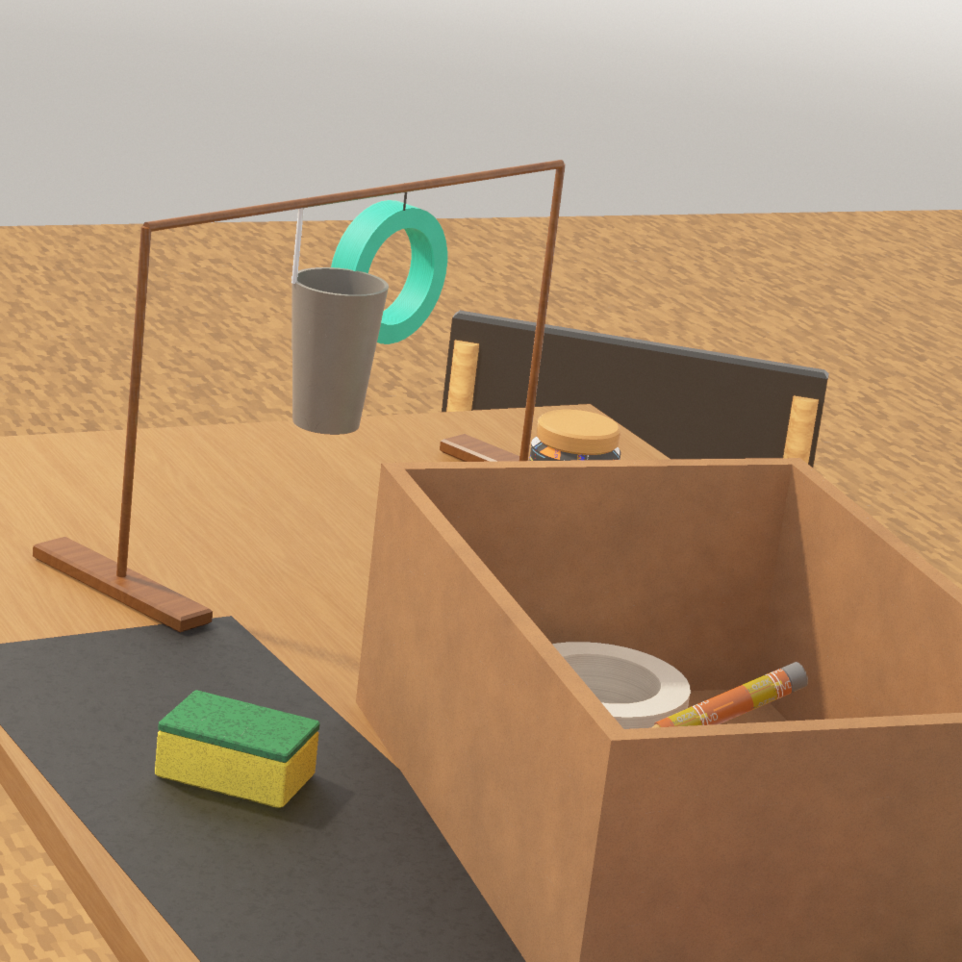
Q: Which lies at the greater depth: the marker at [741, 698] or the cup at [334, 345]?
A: cup
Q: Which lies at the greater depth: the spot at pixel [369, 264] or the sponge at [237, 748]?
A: spot at pixel [369, 264]
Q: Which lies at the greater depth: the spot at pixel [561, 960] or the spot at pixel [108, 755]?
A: spot at pixel [108, 755]
